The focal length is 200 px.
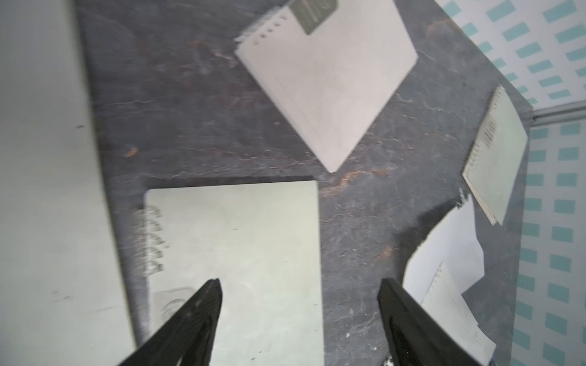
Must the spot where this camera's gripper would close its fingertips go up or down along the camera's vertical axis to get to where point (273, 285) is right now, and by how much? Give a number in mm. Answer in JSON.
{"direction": "down", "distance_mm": 49}

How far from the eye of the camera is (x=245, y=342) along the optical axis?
188mm

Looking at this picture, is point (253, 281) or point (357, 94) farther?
point (357, 94)

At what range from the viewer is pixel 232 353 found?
0.182 m

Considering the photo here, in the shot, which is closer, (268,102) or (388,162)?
(268,102)

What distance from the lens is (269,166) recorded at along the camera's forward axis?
200 mm

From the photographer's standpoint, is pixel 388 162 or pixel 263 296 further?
pixel 388 162

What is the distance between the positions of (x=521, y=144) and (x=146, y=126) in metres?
0.656

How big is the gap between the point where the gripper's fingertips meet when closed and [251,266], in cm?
10.8

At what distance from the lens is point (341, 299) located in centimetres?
23.5

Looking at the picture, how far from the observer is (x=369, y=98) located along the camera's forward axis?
0.255 metres

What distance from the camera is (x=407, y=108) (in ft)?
0.952

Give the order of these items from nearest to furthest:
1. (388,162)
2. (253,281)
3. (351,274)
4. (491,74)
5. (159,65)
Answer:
(159,65) < (253,281) < (351,274) < (388,162) < (491,74)

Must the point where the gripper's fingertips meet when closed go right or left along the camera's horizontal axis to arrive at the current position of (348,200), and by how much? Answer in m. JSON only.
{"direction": "right", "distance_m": 0.062}

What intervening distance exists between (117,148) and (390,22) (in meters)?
0.336

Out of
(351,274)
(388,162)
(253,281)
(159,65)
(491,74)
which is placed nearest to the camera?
(159,65)

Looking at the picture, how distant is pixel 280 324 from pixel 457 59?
0.461 metres

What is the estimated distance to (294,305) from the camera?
8.25 inches

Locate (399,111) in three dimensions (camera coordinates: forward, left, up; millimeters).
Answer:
(282, -143, 86)

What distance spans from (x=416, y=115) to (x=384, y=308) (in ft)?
0.940

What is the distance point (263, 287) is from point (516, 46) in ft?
2.027

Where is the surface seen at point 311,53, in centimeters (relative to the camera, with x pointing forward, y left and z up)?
(21.7, -1.7, 12.4)

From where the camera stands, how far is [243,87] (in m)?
0.190

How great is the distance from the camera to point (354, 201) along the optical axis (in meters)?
0.247

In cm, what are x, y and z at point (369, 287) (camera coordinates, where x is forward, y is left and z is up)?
(25.5, -9.2, -12.8)

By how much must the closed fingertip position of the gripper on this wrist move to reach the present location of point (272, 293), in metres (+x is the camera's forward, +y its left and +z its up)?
(0.104, 0.023, -0.055)

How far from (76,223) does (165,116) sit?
0.089m
